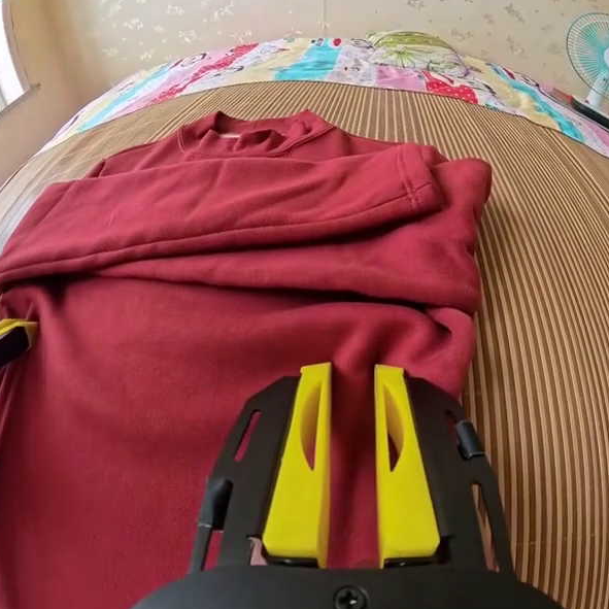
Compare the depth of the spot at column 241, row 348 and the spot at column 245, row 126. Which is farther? My answer is the spot at column 245, row 126.
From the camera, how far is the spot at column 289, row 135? Its depth is about 31.5 cm.
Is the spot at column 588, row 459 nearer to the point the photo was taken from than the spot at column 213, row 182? yes
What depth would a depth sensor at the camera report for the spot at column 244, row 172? The spot at column 244, row 172 sits about 23.7 cm away.
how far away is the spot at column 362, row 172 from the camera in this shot Estimated at 21.5 cm.
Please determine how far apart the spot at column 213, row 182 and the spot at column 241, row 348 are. Looks like 15.7 cm.
